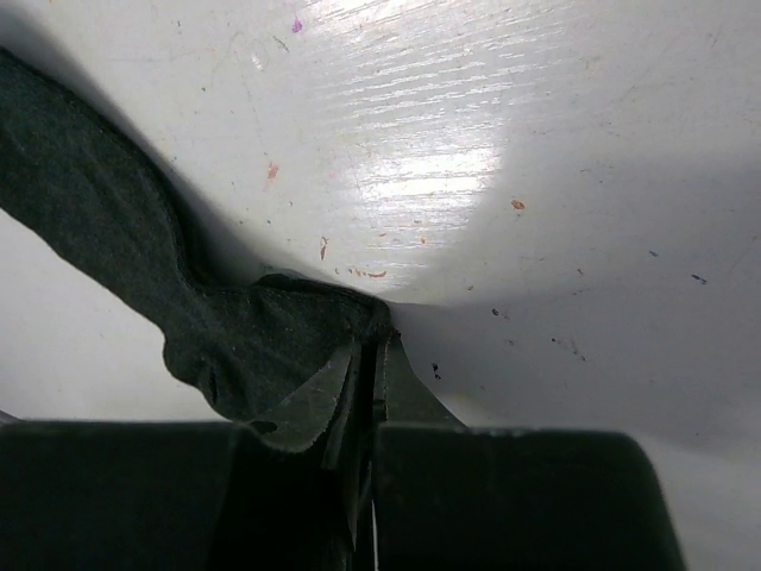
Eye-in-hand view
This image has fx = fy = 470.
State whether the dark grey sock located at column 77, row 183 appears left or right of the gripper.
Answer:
left
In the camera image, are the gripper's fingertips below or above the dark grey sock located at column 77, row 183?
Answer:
below
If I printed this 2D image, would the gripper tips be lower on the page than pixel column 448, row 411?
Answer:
no
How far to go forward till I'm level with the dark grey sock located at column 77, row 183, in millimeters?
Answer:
~64 millimeters
